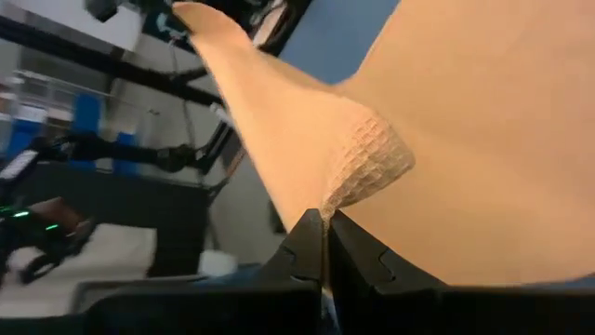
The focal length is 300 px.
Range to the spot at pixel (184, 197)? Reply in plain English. Along the camera's viewing axis, the spot at pixel (184, 197) is 2673 mm out.
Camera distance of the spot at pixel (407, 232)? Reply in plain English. The estimated depth of the spot at pixel (407, 232) from the camera is 415 mm.
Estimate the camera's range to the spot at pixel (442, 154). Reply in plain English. The distance between the lens and the spot at pixel (442, 154) is 444 mm.
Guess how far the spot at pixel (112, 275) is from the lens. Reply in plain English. The picture puts the spot at pixel (112, 275) at a depth of 2038 mm.
